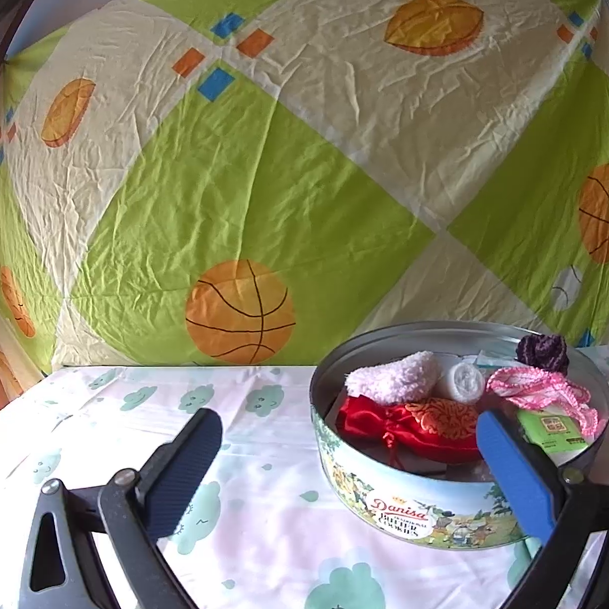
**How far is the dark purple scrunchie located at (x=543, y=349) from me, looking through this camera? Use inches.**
9.0 inches.

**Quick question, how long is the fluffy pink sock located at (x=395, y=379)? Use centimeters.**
7.3 centimeters, roughly.

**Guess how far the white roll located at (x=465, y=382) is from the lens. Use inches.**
8.5 inches, roughly.

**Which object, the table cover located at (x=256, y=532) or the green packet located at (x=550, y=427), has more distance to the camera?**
The more distant is the green packet.

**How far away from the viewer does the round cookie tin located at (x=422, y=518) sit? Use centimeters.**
Approximately 14.5 centimeters.

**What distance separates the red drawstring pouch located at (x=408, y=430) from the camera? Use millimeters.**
About 187 millimeters.

